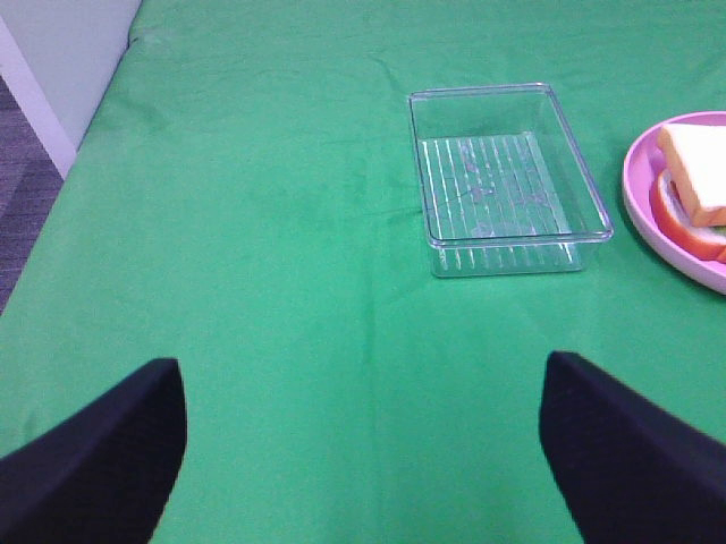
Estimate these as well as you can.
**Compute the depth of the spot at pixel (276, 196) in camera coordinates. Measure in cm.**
approx. 50.8 centimeters

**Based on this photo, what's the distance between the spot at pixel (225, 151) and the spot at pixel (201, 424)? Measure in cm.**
approx. 27.9 centimeters

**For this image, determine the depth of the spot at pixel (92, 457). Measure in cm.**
approx. 8.2 centimeters

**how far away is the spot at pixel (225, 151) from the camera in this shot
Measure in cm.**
approx. 55.2 centimeters

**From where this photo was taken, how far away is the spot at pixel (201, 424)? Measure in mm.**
approx. 372 millimeters

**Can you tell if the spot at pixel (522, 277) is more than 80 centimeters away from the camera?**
no

